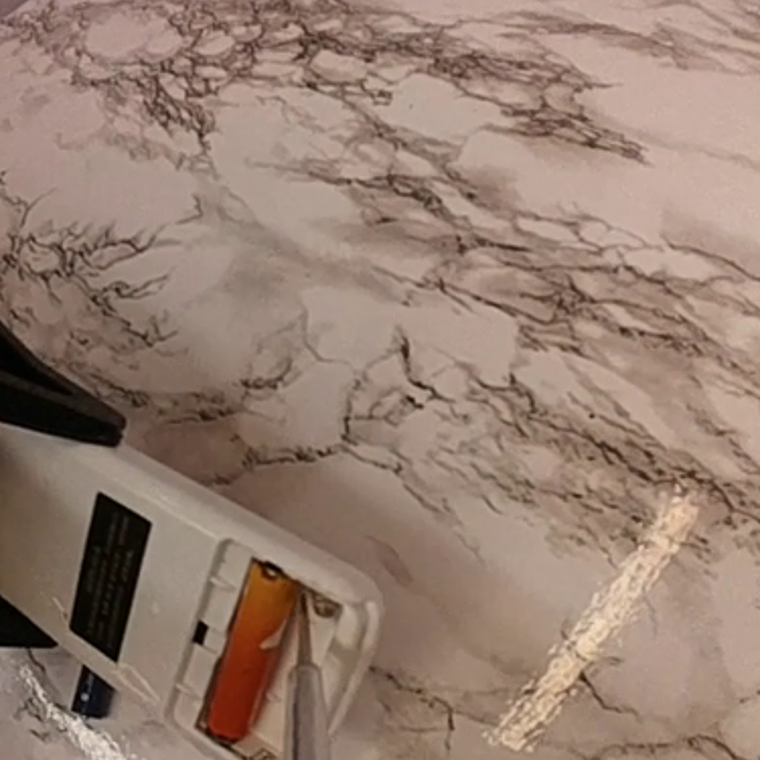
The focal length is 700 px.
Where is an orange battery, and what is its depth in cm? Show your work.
Location: (246, 669)
Edge pixels: (226, 647), (274, 662)
Size in pixels = √((274 − 226)² + (662 − 647)²) = 50 px
True size ≈ 1.1 cm
Depth = focal length × true size ÷ size in pixels = 700 × 1.1 ÷ 50 = 15.4 cm
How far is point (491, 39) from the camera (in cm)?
30.0
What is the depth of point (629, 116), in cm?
25.5
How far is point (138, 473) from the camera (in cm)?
15.2
